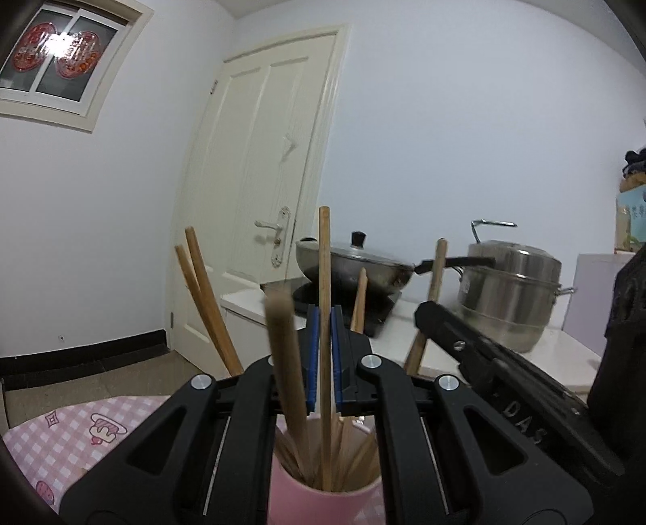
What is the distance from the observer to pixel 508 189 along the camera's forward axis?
0.690 metres

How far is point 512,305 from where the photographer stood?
41.2cm

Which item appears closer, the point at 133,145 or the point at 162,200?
the point at 133,145

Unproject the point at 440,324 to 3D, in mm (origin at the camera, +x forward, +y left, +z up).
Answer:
(119, -61, -40)

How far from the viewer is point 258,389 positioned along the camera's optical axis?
6.5cm

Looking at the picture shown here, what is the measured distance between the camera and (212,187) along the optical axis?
1207mm

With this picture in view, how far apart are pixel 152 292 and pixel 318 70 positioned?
156.9cm

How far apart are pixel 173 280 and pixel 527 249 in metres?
1.671

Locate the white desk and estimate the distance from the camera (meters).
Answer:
[439,358], 0.385 meters

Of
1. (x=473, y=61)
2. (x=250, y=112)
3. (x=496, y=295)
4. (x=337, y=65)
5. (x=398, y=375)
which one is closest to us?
(x=398, y=375)

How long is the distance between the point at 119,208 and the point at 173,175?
411mm

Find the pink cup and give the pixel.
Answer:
(323,501)

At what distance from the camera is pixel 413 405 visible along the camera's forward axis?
56 millimetres

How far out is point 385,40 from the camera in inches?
33.24

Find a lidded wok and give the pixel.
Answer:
(355, 263)

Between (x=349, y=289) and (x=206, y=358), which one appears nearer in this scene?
(x=349, y=289)

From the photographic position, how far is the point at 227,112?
119.9 cm

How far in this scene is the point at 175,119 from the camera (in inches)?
46.36

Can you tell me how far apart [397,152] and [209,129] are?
1.090m

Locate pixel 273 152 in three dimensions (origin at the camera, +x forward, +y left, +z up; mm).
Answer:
(1059, 236, 440)

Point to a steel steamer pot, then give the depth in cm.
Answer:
(509,291), 41.9 cm

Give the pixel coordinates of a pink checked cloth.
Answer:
(73,440)
